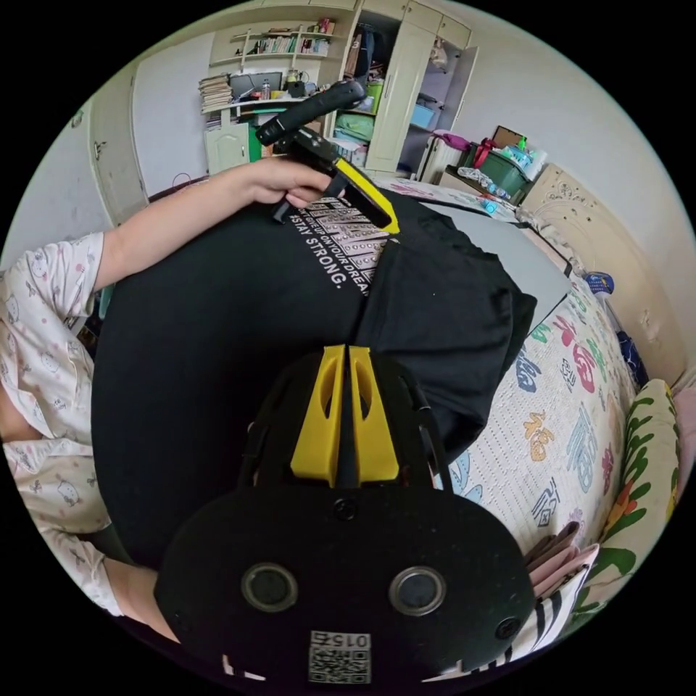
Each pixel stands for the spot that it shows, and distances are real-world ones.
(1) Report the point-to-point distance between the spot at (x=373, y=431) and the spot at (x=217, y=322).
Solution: approx. 18.9 cm
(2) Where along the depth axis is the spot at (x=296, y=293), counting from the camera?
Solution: approx. 21.1 cm
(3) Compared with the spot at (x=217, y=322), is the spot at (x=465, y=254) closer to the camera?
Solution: nope
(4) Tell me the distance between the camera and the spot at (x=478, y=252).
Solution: approx. 33.4 cm
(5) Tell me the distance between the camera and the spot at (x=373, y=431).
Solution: approx. 7.0 cm
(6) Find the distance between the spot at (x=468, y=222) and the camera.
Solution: approx. 45.9 cm
